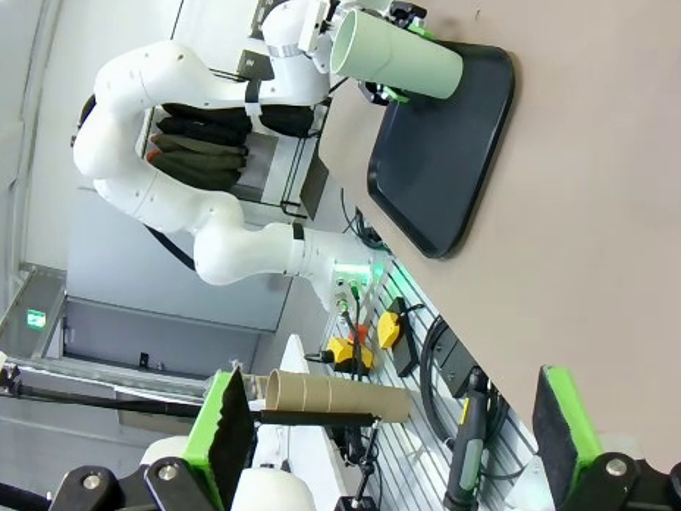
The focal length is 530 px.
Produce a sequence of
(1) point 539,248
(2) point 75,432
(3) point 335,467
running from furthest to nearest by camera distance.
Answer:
(2) point 75,432 > (3) point 335,467 > (1) point 539,248

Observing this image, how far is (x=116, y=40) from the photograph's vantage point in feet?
13.002

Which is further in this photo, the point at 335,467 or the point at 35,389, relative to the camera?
the point at 335,467

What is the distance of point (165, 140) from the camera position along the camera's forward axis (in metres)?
4.074

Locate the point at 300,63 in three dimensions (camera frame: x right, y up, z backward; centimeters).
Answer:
(-6.9, 31.4, -83.5)

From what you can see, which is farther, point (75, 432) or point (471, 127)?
point (75, 432)

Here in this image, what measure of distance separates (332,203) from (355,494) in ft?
10.767

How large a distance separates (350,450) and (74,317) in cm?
481.7

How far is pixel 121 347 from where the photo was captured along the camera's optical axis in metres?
5.258

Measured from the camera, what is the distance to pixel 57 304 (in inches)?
188.37

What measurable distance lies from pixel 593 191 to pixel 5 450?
3588 millimetres

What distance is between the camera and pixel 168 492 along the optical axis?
9.3 cm

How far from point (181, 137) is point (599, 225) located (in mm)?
4042

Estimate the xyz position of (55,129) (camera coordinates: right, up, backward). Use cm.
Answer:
(-255.5, 108.7, -418.1)

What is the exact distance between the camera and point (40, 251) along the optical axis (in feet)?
15.215

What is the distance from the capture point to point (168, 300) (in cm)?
471.4

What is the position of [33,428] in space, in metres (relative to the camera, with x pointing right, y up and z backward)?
(-2.056, -1.149, -3.007)

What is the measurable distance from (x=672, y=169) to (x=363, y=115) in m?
0.728

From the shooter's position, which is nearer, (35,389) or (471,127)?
(471,127)

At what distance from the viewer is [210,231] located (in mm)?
1063

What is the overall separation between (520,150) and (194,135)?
3881 mm

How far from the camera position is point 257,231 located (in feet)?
3.624

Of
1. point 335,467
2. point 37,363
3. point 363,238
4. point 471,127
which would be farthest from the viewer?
point 37,363
